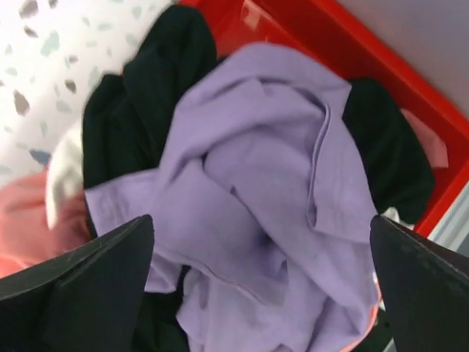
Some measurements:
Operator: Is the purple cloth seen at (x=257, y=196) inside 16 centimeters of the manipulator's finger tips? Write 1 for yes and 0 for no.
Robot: 1
